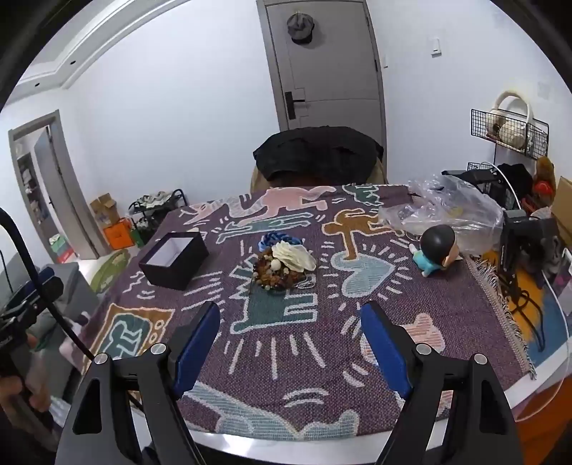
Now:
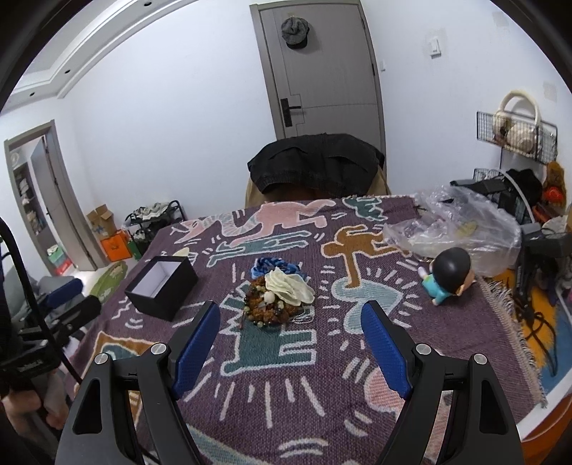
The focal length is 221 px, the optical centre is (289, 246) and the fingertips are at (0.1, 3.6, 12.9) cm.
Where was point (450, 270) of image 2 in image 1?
[437, 244]
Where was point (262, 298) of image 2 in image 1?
[270, 266]
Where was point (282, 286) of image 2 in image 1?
[288, 254]
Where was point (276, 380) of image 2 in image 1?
[282, 336]
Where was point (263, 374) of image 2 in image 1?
[269, 331]
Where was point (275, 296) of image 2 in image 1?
[281, 263]
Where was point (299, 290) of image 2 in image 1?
[302, 259]
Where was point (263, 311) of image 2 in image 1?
[270, 277]
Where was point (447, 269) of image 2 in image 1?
[434, 243]
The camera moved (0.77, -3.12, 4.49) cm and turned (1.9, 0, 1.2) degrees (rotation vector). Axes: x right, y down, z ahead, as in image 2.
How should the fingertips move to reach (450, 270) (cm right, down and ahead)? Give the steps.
In image 1: (437, 244)
Lens distortion: too large to triangulate
Depth by eye ≈ 22.9 cm
Right of the camera ≈ 21.0 cm
Down from the camera ≈ 3.2 cm
From the fingertips = (right, down, depth) - fingertips = (21.0, 3.2, 22.9) - (0.1, 3.6, 12.9) = (20.9, -0.4, 10.0) cm
Would the fingertips close on that exact spot? no
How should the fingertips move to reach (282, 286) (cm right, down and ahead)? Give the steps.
In image 1: (288, 254)
Lens distortion: small
Corrected for the turn = (288, 254) rotated by (-1.9, 0, -1.2) degrees = (288, 261)
Shift in y = 261 - 286 = -25 px
Pixels from centre = 261 - 246 = 15 px
Depth = (focal length * move down - pixels from centre * move ahead) / shift = (221 * (-3.12) - 15 * 4.49) / (-25) = (-689.52 - 67.35) / (-25) = -756.87 / (-25) = 30.3 cm
Right of the camera = (x - centre x) * depth / focal length = (282 - 289) * 30.3 / 221 = -1.0 cm
Down from the camera = (y - centre y) * depth / focal length = (286 - 246) * 30.3 / 221 = 5.5 cm
From the fingertips = (right, down, depth) - fingertips = (-1.0, 5.5, 30.3) - (0.1, 3.6, 12.9) = (-1.1, 1.9, 17.4) cm
Would the fingertips close on that exact spot? no
